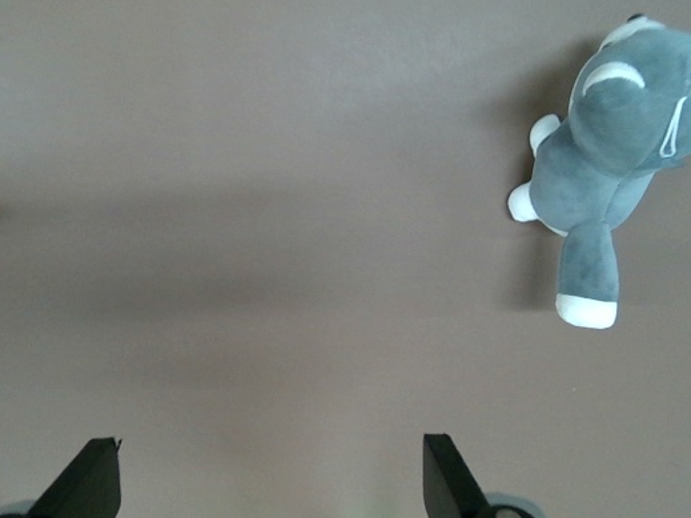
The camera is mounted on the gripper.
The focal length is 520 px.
alignment move for the toy at pixel <650, 96>? Answer in a sentence.
That's 10.8 inches right and 6.0 inches up.

Distance of the toy at pixel <650, 96> from the lens? Tell me briefly.
Around 15.2 inches.

